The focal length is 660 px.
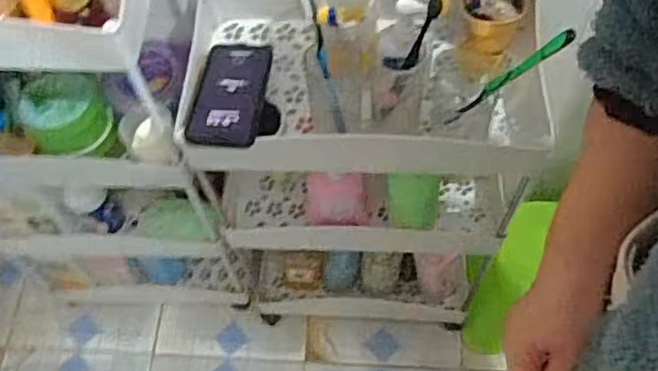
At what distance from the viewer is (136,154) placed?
84.6cm

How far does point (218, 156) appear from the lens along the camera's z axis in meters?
0.703

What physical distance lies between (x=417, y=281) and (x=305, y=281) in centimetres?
21.5

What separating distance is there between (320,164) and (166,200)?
0.421 meters

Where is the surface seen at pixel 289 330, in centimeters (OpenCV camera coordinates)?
(-7.5, 27.8, 127.9)

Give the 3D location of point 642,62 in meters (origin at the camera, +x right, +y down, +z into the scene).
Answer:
(0.173, -0.068, 0.367)

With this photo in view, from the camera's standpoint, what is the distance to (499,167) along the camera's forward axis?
726mm

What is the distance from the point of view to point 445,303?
125.9 centimetres

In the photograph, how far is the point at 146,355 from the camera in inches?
50.68

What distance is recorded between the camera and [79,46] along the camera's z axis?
646 mm

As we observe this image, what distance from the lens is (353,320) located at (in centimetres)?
127.3

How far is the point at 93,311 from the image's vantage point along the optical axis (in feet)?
4.290

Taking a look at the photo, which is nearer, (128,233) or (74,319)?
(128,233)

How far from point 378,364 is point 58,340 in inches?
24.52

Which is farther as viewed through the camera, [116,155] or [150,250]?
[150,250]

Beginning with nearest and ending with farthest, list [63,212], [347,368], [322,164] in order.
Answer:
[322,164]
[63,212]
[347,368]

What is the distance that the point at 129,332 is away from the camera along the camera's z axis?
4.274ft

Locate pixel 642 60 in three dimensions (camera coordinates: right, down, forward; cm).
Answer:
(17.3, -6.9, 36.7)

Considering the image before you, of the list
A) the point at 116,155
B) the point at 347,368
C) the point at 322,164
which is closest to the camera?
the point at 322,164

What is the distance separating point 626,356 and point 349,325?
1055 millimetres

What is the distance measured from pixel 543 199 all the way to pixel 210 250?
0.574 metres

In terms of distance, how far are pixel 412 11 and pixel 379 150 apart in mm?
146

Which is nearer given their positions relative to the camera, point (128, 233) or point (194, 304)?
point (128, 233)
